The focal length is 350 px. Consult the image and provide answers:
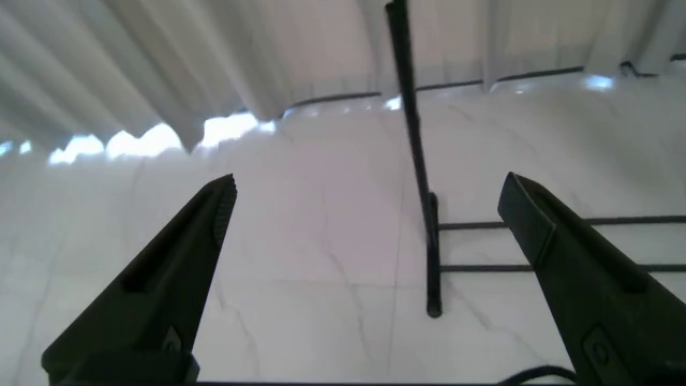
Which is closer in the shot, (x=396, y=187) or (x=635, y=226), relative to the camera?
(x=635, y=226)

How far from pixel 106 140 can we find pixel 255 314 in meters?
1.453

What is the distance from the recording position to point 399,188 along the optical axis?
124.8 centimetres

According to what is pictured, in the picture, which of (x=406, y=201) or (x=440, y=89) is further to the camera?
(x=440, y=89)

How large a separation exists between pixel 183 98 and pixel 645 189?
5.958 ft

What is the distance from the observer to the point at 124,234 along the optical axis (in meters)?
1.444

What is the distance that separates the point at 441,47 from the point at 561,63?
1.520 ft

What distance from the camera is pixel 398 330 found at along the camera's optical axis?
95.4 cm

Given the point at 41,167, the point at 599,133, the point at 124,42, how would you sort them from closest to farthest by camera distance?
the point at 599,133 < the point at 124,42 < the point at 41,167

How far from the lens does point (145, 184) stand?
1599 mm

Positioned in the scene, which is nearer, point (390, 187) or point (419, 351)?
point (419, 351)

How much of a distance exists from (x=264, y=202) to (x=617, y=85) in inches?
54.51

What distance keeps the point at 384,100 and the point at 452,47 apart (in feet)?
1.125

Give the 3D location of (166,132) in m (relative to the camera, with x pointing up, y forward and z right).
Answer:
(0.321, 1.800, -0.904)

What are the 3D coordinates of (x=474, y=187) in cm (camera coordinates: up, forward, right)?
(2.4, 116.8, 44.5)

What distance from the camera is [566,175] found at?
110.6 centimetres

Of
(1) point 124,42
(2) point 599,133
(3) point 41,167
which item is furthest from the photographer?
(3) point 41,167

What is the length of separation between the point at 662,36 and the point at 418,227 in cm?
101.6

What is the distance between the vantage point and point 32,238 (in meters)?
1.596

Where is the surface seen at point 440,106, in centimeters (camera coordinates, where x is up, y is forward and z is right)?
(36.2, 144.2, 40.8)

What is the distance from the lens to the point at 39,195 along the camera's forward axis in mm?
1767

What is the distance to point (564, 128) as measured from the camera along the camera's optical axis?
1.218 metres

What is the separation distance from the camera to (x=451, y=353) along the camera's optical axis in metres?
0.886
